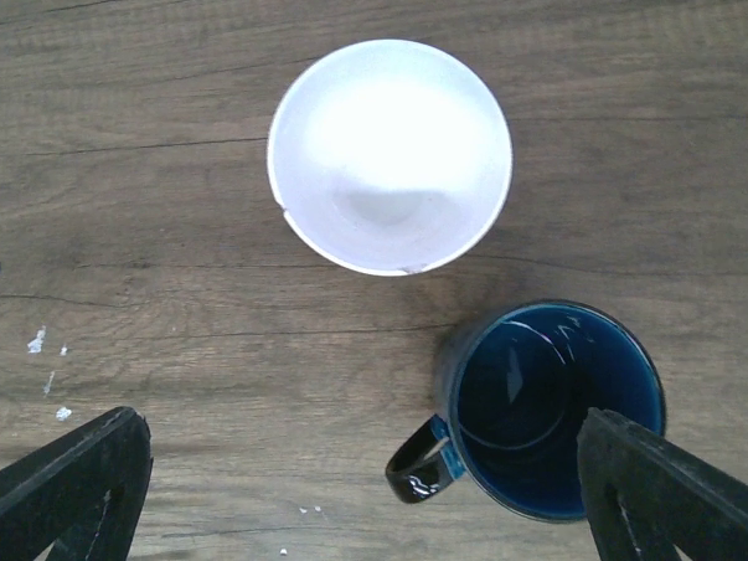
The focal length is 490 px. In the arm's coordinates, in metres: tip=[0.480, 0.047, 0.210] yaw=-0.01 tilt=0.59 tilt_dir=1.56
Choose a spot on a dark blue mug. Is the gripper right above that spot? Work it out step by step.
Dark blue mug: pixel (525, 371)
Where the gripper would land: (363, 372)
Offset right in the picture ≈ 0.092 m
Offset up in the picture ≈ 0.001 m
Picture right, in the arm's axes = (cos(yaw), sin(yaw)) = (cos(-0.01), sin(-0.01)) = (1.000, -0.010)
Picture up, in the arm's axes = (-sin(yaw), cos(yaw)) = (0.010, 1.000)
Move = offset right × picture right + offset up × picture up = 0.092 × (1.000, -0.010) + 0.001 × (0.010, 1.000) = (0.092, 0.000) m
Goal = tip + move = (0.480, 0.047) + (0.092, 0.000) = (0.572, 0.047) m
Length of the move = √(0.092² + 0.000²) = 0.092 m
Lined up (within 0.02 m)? 0.092 ≥ 0.02, so no
